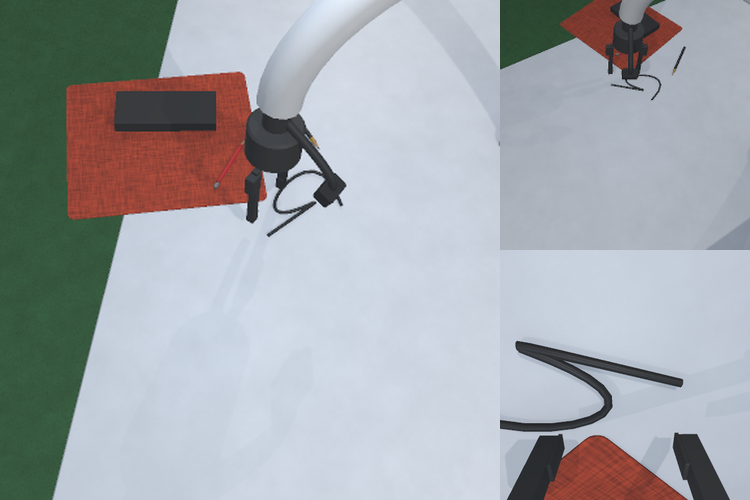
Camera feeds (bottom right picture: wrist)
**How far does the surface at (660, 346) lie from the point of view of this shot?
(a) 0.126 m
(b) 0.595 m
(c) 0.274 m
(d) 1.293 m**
a

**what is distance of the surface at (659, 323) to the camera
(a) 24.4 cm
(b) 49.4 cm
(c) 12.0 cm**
c

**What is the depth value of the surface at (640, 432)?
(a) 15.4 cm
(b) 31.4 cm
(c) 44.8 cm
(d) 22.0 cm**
a

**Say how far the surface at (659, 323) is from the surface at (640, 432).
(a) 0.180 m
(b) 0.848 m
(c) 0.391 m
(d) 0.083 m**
d

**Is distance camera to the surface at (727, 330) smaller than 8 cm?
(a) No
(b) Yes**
a

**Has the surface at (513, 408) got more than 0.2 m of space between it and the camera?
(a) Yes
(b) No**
b

